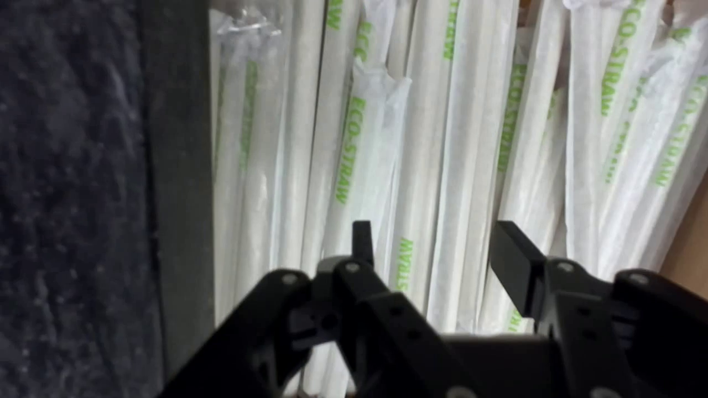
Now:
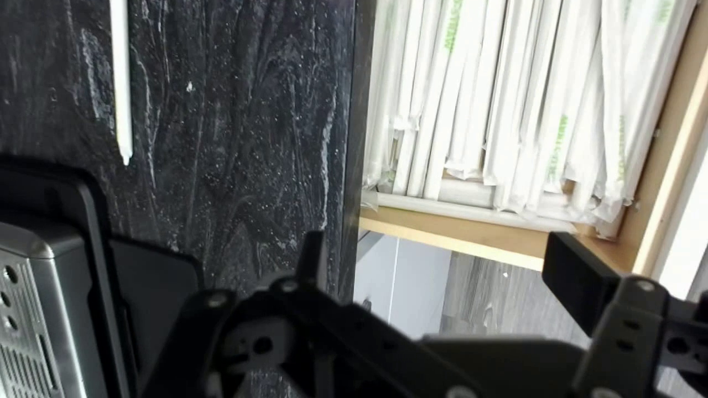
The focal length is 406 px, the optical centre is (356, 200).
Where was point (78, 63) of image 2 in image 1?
out of view
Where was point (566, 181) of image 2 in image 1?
hidden
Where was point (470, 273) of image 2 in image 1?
hidden
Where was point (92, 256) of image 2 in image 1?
out of view
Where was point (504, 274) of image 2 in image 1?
hidden
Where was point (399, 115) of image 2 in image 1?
hidden
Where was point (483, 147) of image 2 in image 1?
hidden
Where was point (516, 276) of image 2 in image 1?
hidden
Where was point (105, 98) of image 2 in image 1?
out of view
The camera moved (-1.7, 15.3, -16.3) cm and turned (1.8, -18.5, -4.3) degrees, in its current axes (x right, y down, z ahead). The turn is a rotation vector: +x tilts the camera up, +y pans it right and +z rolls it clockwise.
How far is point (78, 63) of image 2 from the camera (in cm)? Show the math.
Match in image 1: out of view, so can't triangulate
Depth ~ 40.8 cm
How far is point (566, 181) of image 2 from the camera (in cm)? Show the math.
Match in image 1: hidden, so can't triangulate
Depth ~ 39.3 cm
